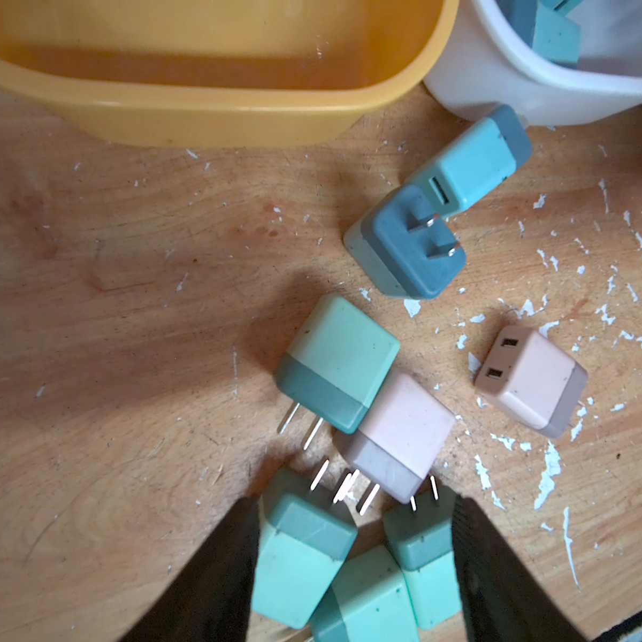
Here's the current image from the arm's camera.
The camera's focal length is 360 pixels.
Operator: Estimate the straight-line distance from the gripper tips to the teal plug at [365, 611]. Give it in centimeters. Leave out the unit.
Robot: 9.6
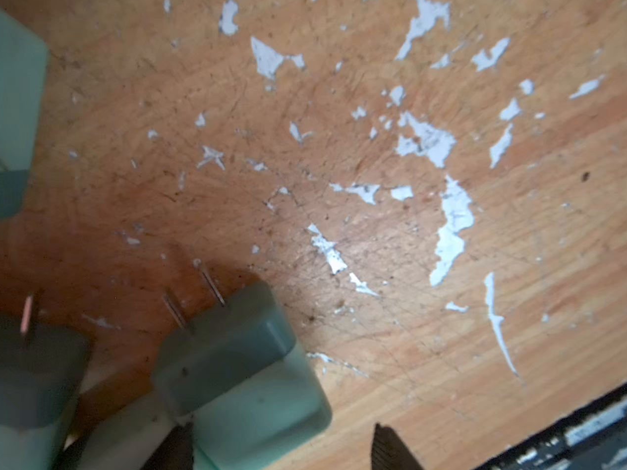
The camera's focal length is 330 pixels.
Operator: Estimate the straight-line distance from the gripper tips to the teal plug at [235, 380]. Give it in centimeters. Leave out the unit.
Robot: 2.1
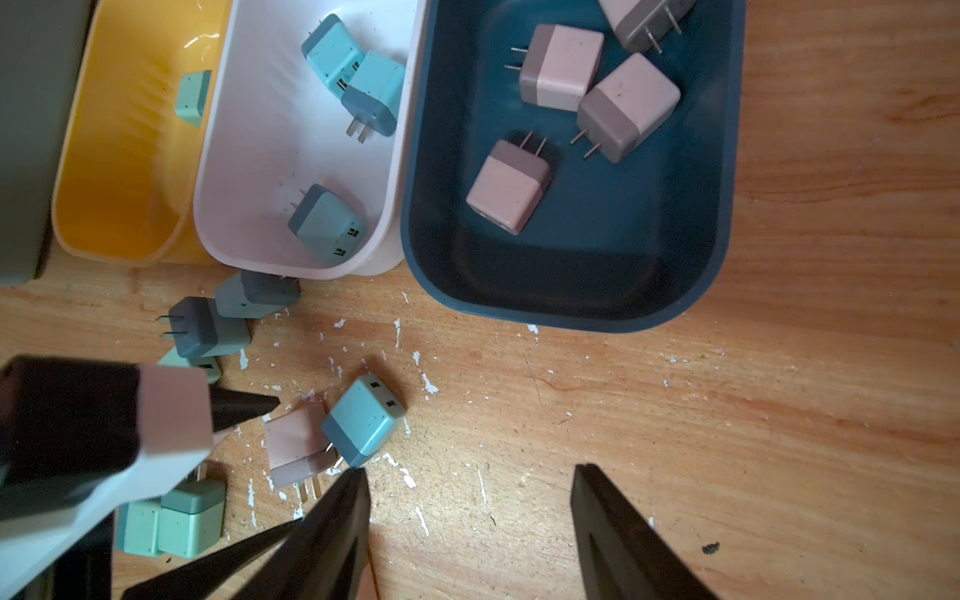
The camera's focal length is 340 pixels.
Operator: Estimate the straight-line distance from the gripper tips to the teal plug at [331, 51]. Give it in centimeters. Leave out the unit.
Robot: 31.2
